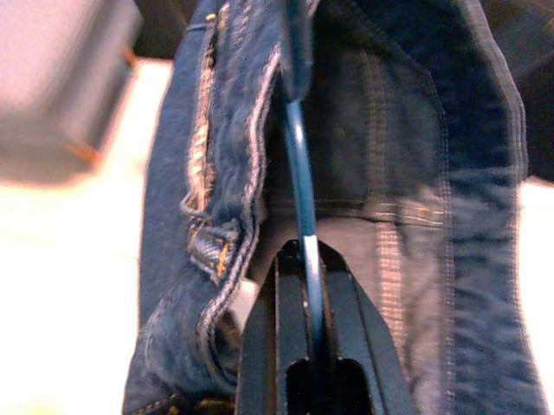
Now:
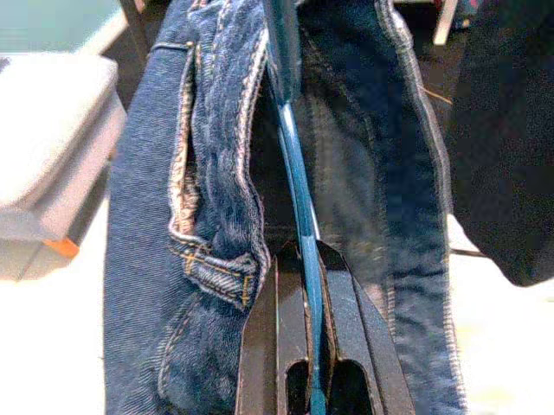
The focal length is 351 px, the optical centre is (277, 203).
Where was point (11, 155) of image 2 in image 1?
[17, 51]
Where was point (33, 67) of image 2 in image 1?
out of view
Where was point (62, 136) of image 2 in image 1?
[69, 31]
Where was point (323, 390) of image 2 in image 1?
on the gripper
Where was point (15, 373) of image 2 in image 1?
[53, 266]
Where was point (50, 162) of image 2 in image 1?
[60, 62]
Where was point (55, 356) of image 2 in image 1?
[87, 254]
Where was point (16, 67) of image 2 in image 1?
out of view
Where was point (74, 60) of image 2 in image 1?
out of view
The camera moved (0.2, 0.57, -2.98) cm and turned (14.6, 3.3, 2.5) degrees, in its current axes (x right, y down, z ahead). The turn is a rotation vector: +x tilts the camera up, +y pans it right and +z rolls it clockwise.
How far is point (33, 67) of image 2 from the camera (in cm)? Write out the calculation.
In image 1: out of view, so can't triangulate
Depth by eye ≈ 92.5 cm
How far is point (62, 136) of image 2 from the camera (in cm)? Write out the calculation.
In image 1: (69, 31)
Lens distortion: small
Without the rotation = (69, 31) rotated by (-14.6, -3.3, -2.5) degrees = (54, 136)
Shift in x = 54 − 62 = -8 px, too small to triangulate
Depth by eye ≈ 79.2 cm
